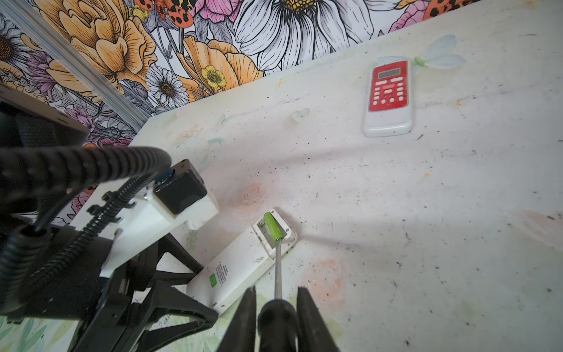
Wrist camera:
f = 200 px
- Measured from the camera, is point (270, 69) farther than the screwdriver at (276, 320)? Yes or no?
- yes
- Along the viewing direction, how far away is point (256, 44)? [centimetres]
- roughly 43.7 centimetres
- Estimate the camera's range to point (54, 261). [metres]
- roughly 0.131 metres
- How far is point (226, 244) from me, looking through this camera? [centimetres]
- roughly 26.2 centimetres
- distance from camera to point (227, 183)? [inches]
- roughly 12.9 inches
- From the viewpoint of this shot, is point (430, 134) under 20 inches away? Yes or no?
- yes
